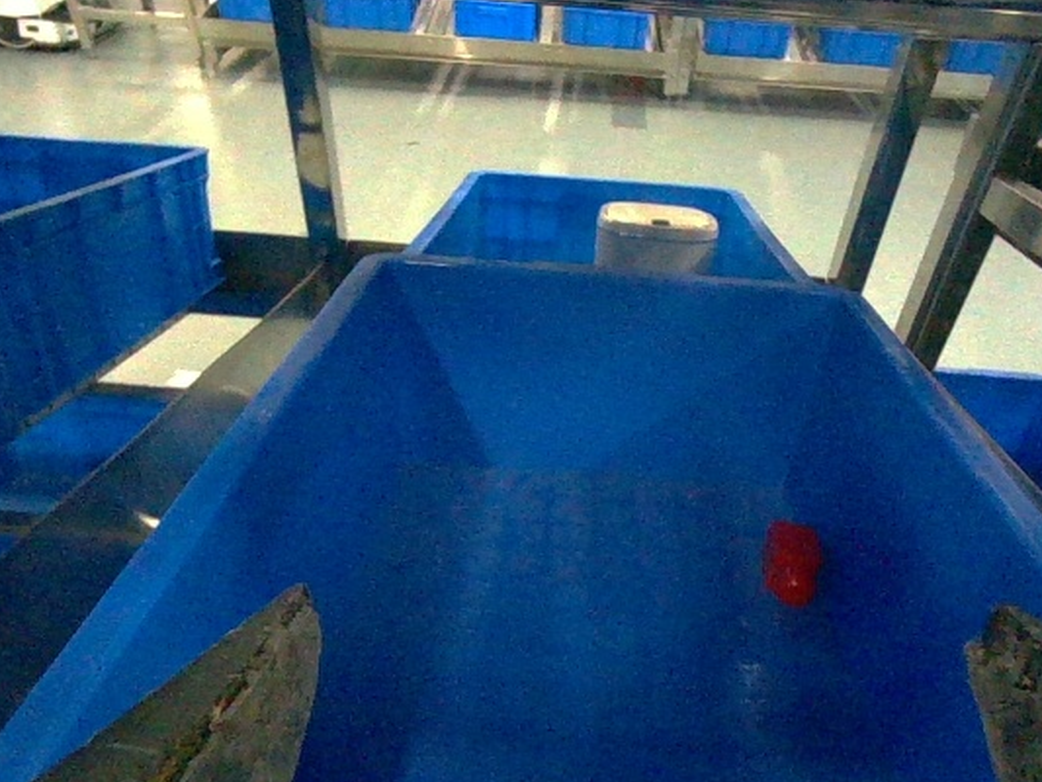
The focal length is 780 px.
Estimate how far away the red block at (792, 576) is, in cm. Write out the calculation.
Real size ≈ 5.9 cm
Opposite edges: (792, 522), (792, 607)
Size in pixels = 607 − 522 = 85 px
Depth = focal length × real size / size in pixels = 780 × 5.9 / 85 = 54.1 cm
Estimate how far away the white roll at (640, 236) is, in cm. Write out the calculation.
Real size ≈ 13.2 cm
Opposite edges: (596, 233), (717, 242)
Size in pixels = √((717 − 596)² + (242 − 233)²) = 121 px
Depth = focal length × real size / size in pixels = 780 × 13.2 / 121 = 85.1 cm
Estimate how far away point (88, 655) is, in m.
0.24
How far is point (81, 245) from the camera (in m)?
0.72
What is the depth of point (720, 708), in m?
0.45
